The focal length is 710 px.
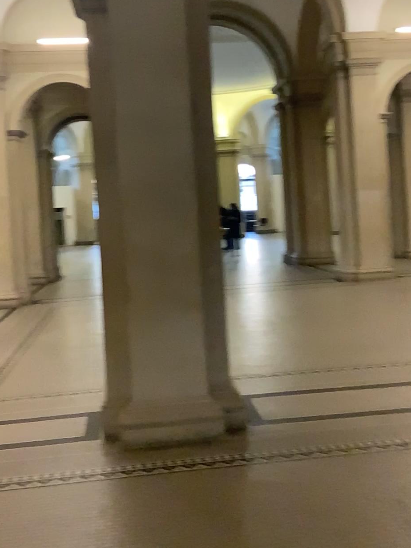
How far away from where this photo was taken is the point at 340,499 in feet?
12.4

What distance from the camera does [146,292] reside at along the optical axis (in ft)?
16.1

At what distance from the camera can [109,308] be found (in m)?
4.99

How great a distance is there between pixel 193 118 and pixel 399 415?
249 centimetres

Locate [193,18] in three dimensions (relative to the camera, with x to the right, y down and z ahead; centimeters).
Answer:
(-9, -175, 472)

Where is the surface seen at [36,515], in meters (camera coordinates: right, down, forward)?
(-0.88, 1.25, 3.84)

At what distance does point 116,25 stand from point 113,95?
48cm

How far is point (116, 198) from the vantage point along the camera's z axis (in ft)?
15.9

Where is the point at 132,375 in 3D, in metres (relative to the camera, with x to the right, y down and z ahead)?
(-0.50, 0.69, 4.95)

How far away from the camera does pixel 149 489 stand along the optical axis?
4101mm

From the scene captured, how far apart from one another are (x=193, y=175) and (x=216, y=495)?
205 centimetres

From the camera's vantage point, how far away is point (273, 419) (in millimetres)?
5087

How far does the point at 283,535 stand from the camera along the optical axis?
11.3ft

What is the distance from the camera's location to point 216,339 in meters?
5.00

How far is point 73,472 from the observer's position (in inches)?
174
